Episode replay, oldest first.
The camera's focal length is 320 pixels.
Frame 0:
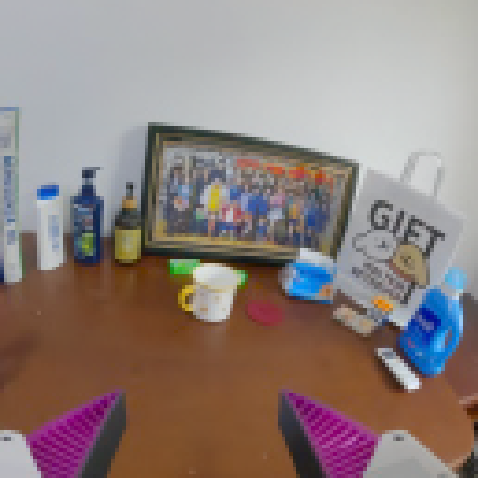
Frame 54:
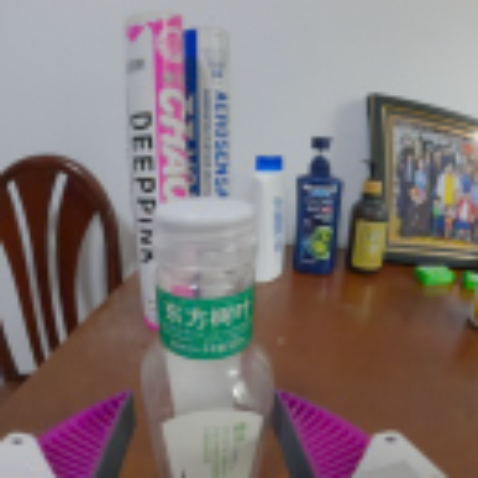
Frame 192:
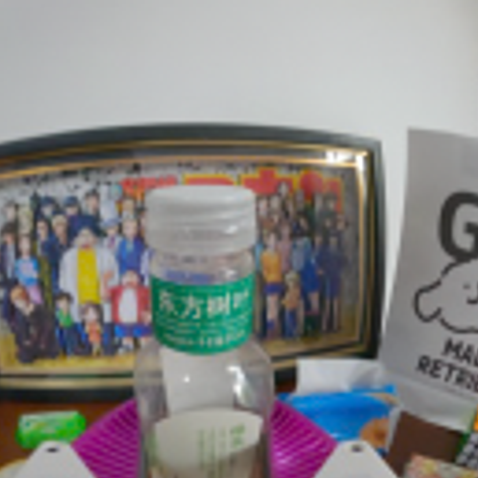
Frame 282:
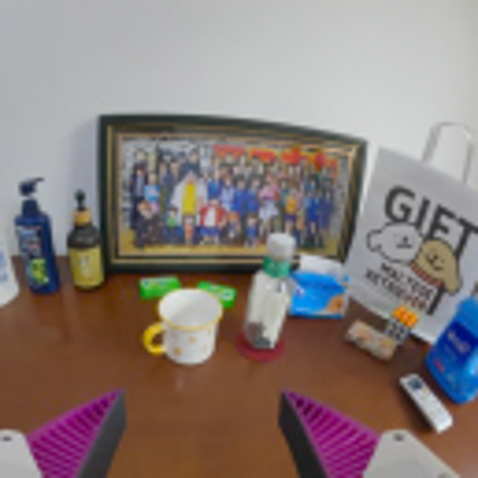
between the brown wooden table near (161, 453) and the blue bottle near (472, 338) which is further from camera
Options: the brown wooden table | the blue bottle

the blue bottle

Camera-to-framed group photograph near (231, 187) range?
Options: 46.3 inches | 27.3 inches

27.3 inches

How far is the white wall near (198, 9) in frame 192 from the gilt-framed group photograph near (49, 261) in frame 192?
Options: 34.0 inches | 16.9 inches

16.9 inches

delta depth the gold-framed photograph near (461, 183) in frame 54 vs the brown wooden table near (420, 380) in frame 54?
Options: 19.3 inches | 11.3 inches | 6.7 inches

11.3 inches

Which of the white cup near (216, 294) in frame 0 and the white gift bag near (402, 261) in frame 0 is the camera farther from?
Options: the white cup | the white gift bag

the white gift bag

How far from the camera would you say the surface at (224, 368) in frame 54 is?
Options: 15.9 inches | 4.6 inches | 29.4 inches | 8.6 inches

4.6 inches

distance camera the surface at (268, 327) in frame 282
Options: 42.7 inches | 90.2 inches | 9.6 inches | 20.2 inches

20.2 inches

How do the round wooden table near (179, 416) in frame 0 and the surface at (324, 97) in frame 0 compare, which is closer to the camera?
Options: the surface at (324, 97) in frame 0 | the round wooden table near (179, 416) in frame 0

the round wooden table near (179, 416) in frame 0

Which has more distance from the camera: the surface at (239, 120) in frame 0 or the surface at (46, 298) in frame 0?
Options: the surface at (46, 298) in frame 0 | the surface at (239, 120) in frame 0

the surface at (239, 120) in frame 0

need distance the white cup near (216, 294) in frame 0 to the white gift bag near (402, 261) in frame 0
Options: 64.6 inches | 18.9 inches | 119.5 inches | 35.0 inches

18.9 inches

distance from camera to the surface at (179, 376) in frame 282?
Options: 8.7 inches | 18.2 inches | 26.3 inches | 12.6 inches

18.2 inches

